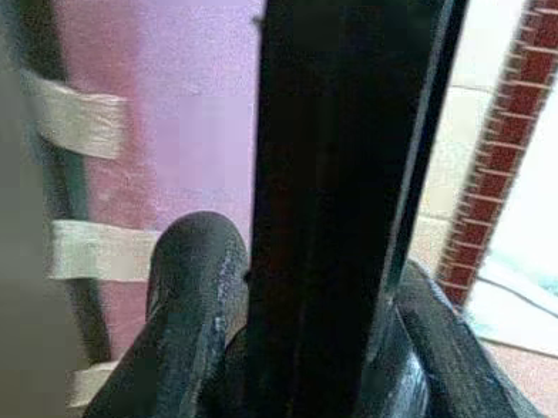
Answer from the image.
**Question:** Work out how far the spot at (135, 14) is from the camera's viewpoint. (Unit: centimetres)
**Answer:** 23.4cm

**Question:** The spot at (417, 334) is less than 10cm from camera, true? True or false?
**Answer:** true

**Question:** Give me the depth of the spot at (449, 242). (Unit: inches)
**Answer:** 41.2in

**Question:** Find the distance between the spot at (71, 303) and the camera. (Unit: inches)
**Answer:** 13.3in

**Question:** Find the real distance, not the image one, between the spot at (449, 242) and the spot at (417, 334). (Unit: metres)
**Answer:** 1.021m

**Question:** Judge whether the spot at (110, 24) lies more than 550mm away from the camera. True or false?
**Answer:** false

